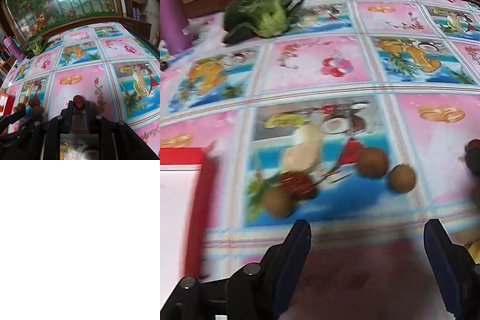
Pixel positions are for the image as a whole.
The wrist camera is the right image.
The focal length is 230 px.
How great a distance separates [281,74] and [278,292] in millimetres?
247

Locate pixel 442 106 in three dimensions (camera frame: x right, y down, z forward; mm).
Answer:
(126, -58, 215)

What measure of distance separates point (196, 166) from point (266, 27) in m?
0.236

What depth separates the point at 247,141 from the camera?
0.688 feet

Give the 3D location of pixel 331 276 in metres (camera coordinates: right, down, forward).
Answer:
(0.005, 0.075, 0.138)

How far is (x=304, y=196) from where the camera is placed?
0.166 meters

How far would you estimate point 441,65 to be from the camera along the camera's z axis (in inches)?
10.34

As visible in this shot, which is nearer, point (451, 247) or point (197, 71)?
point (451, 247)

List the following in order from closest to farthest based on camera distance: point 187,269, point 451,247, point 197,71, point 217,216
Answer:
point 451,247 → point 187,269 → point 217,216 → point 197,71

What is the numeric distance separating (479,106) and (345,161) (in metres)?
0.173

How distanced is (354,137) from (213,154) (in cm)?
13.2

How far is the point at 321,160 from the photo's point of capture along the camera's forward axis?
0.190m

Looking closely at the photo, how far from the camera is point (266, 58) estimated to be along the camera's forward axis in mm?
293

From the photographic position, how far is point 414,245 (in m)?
0.143

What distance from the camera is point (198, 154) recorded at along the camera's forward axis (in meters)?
0.175

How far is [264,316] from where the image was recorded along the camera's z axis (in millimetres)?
65

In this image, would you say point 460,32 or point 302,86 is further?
point 460,32
